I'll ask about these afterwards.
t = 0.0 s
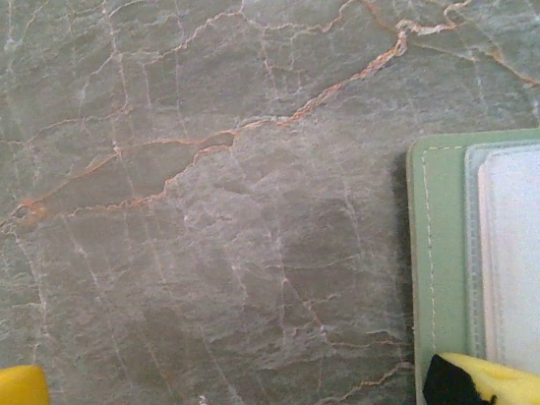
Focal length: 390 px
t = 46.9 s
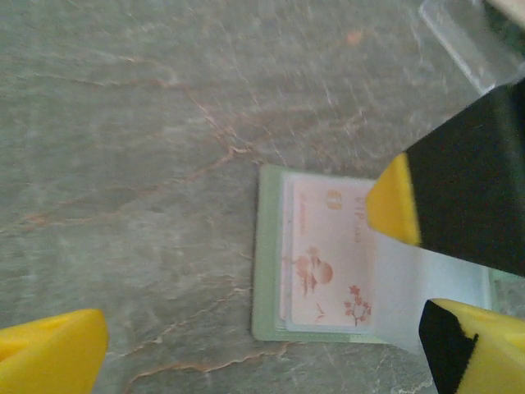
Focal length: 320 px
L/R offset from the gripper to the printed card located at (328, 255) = Right by 3.9 centimetres.
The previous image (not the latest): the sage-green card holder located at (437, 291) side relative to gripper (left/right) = Right.
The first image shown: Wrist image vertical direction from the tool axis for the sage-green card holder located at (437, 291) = Up.
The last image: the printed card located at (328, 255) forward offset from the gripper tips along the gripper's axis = 9.0 centimetres.
